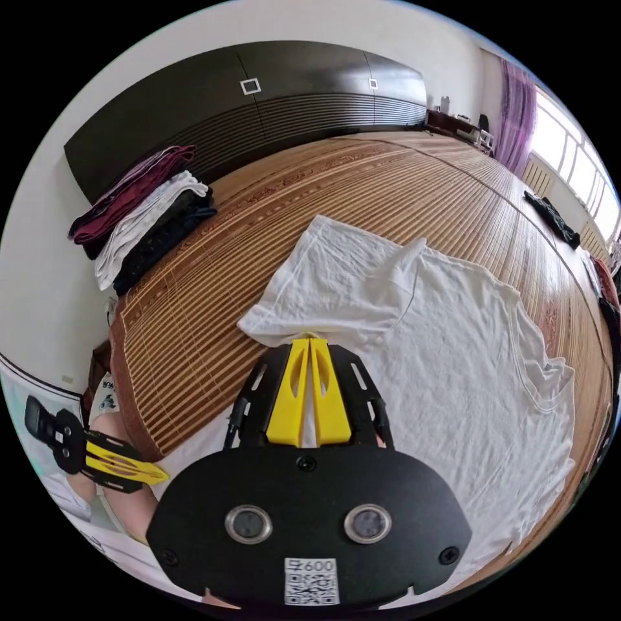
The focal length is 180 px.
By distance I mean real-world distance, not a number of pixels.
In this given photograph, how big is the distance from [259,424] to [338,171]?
470mm

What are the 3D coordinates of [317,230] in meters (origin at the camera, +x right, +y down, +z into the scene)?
(0.015, -0.124, 0.243)

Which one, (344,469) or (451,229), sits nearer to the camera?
(344,469)

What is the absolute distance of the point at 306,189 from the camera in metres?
0.31

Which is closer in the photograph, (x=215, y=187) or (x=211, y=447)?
(x=211, y=447)

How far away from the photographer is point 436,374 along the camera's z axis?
0.500ft

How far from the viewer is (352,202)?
27.4cm

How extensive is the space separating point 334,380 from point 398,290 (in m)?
0.16

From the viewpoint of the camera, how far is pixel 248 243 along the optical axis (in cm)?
26.1

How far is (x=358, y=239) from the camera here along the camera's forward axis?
0.759 ft

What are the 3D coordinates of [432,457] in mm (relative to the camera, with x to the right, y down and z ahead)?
(120, 133, 120)

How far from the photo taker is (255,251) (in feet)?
0.82

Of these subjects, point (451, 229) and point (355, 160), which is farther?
point (355, 160)

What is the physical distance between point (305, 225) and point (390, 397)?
0.835ft

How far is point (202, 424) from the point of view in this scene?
16.2 cm

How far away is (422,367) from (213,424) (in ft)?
0.73

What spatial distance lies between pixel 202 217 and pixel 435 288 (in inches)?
17.52

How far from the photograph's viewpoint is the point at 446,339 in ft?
0.54

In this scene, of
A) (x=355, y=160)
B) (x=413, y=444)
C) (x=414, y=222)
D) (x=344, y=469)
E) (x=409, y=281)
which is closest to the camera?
(x=344, y=469)

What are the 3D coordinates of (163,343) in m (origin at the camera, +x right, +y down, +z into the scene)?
(-0.201, 0.035, 0.211)

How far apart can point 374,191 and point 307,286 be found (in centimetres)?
25.0

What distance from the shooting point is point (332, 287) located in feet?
0.67

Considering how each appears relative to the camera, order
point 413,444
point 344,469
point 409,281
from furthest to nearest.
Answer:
1. point 409,281
2. point 413,444
3. point 344,469
